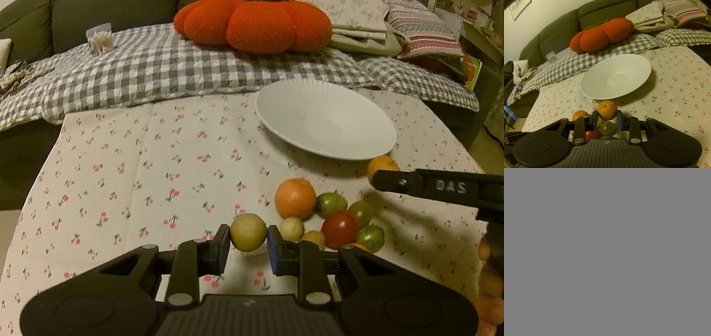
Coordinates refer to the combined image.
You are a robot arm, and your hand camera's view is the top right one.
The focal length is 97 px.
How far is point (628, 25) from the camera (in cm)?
36.6
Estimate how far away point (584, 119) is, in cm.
8.9
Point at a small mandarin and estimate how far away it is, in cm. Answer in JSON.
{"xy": [607, 110], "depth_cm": 13.2}
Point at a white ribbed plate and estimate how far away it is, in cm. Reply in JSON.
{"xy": [616, 77], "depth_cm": 30.8}
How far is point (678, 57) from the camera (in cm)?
27.1
